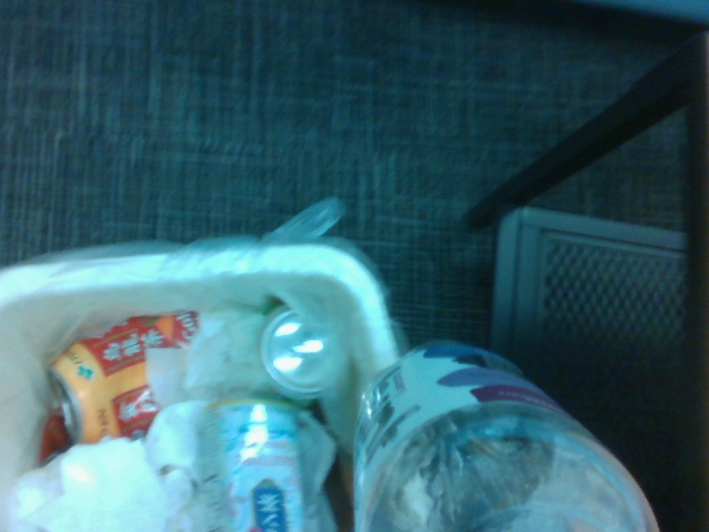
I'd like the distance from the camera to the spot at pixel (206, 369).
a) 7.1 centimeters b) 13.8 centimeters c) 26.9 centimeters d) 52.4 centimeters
d

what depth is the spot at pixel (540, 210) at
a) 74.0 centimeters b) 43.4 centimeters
a

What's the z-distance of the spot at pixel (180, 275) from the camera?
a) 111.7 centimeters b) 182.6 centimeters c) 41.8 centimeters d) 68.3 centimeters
c

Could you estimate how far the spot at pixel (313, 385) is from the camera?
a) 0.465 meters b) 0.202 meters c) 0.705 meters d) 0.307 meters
a

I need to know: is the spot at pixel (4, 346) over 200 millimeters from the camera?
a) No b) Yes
b

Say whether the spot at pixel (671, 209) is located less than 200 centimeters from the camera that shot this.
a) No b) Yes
b

